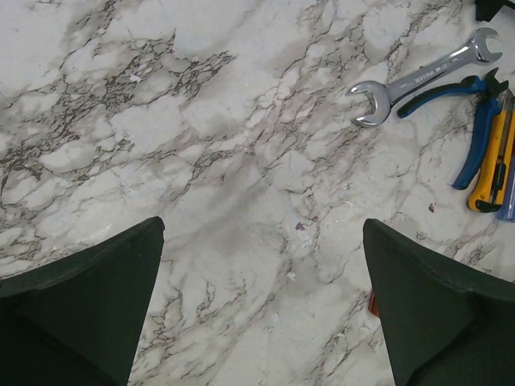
- Determine whether the yellow utility knife at pixel 486,199 is positioned to the right of the gripper in the frame. Yes or no?
- Yes
- Could you estimate how far the screwdriver at pixel 511,211 is from the fingertips of the gripper? (in mm)
- About 351 millimeters
- Exercise: find the lateral displacement from the fingertips to the wrench at pixel 384,95. (in mm)
- 117 millimeters right
- By how much should the gripper move forward to bring its tips level with the wrench at pixel 384,95? (in mm)
- About 211 millimeters
